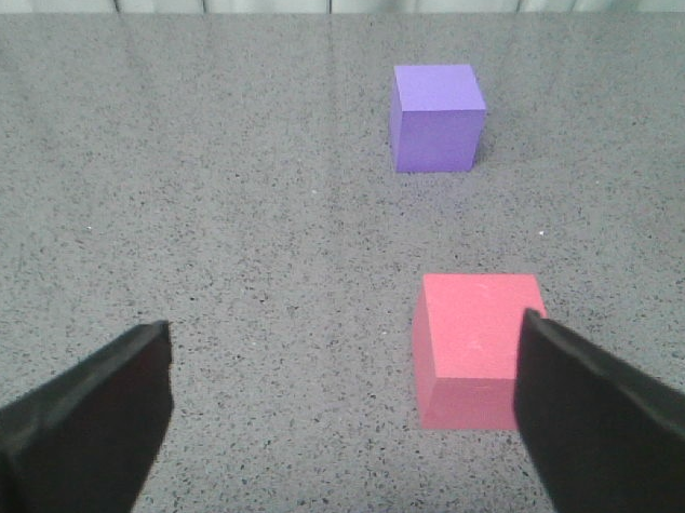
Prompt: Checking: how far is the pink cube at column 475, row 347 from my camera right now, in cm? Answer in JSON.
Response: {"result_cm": 25.5}

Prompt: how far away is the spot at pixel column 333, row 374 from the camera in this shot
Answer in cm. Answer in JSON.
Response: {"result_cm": 31.1}

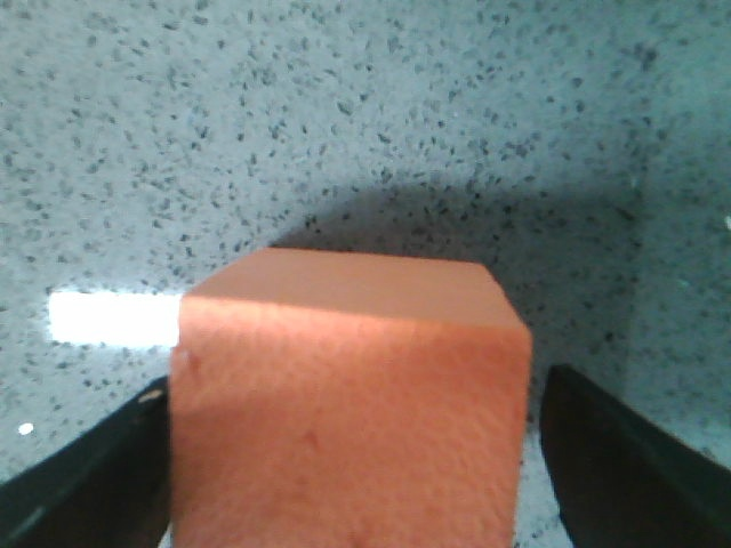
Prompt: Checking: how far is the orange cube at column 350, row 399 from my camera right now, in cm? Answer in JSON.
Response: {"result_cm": 9.4}

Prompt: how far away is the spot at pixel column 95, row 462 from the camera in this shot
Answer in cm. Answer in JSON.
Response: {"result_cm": 8.1}

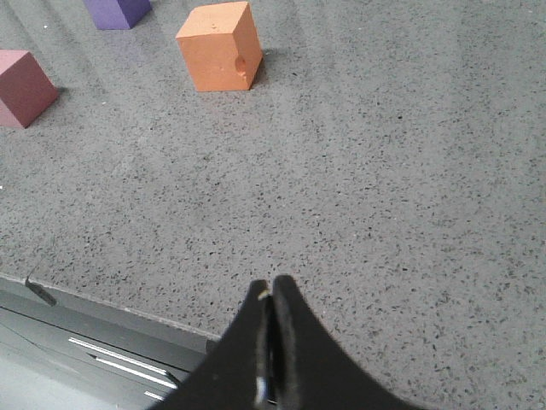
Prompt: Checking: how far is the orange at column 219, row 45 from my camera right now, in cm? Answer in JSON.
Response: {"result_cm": 39.4}

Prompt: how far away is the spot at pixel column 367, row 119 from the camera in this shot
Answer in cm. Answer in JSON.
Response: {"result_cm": 36.0}

